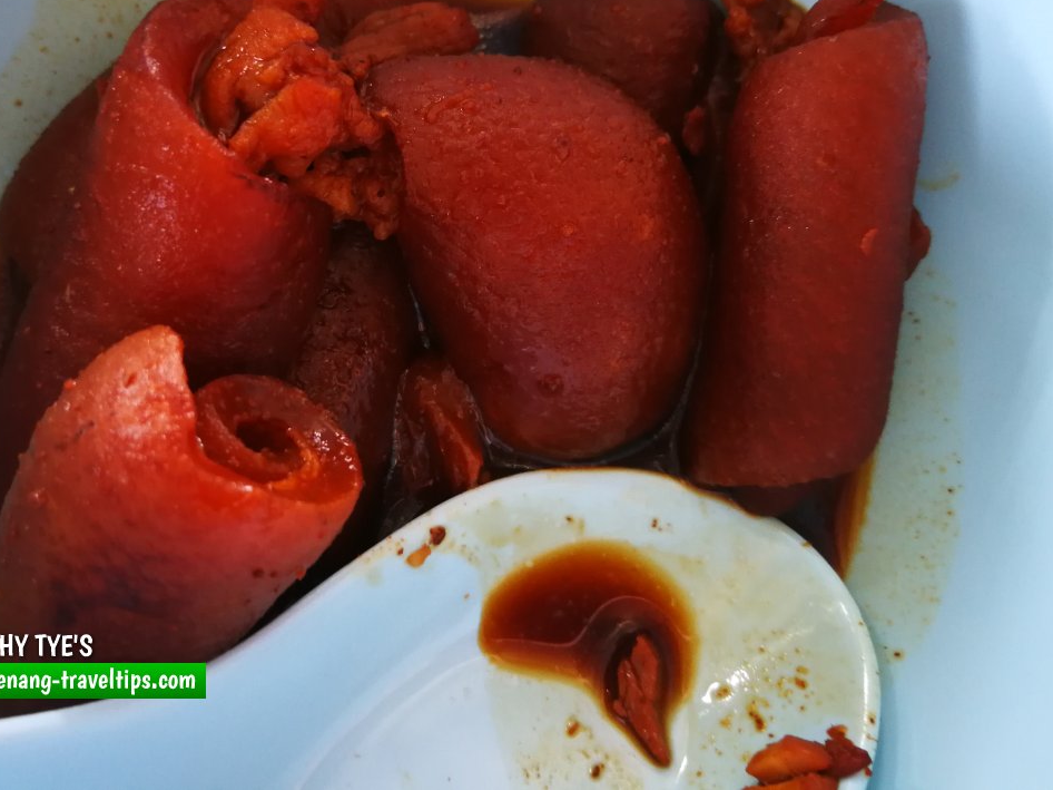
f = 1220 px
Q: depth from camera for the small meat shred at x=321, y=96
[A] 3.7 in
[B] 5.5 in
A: [B]
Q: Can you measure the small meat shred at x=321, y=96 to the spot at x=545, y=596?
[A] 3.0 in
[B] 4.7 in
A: [A]
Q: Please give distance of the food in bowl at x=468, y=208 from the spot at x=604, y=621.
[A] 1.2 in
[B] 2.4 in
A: [B]
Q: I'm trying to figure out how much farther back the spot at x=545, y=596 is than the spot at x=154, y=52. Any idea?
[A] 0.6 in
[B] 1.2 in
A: [B]
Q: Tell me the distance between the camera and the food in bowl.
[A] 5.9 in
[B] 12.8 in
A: [A]
